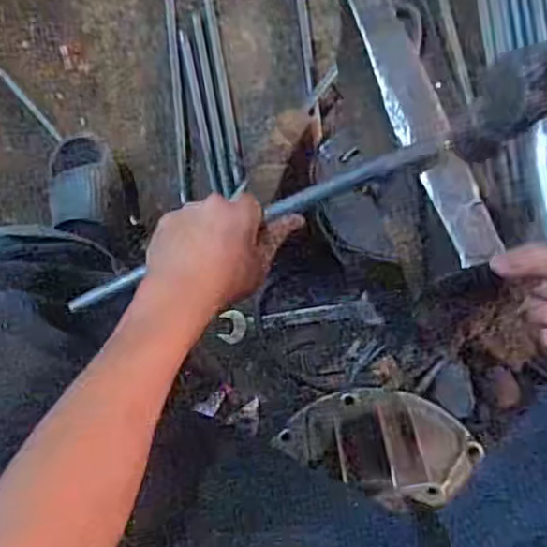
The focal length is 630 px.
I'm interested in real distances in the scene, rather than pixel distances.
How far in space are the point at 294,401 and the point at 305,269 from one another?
0.183 m

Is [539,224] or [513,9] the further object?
[513,9]

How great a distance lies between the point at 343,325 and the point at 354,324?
0.051 feet

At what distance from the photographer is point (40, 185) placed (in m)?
0.905

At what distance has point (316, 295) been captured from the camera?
0.887 meters

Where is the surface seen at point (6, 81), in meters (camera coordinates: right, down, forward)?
(-0.404, -0.291, 0.935)

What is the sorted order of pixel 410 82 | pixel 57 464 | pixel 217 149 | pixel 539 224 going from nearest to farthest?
pixel 57 464
pixel 539 224
pixel 410 82
pixel 217 149

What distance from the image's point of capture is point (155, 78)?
92.4cm

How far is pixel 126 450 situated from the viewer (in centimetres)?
37.6

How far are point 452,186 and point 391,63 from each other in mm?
126

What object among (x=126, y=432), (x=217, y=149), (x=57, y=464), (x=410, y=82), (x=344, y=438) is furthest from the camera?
(x=217, y=149)

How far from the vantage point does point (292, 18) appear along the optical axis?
0.934 meters

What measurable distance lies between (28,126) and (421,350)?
0.654 m

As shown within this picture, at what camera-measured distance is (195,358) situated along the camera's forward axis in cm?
87.5

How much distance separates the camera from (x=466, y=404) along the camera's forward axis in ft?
2.787

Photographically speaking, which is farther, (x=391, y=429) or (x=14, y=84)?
(x=14, y=84)

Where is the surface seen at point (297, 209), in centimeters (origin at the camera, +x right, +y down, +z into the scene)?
(2.0, -5.4, 53.2)

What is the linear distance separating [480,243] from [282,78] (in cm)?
49.3

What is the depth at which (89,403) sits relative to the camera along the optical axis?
0.353m

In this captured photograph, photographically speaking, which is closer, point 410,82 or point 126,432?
point 126,432

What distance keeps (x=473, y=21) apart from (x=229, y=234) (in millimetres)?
639

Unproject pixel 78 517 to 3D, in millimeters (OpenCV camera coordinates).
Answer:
(-101, 126, 325)

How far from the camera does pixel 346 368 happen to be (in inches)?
34.79
